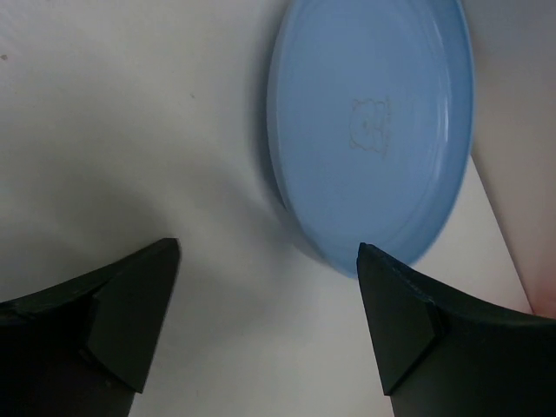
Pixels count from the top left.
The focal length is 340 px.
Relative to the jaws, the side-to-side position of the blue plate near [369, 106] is 7 cm to the right.
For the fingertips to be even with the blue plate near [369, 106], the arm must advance 12 cm.
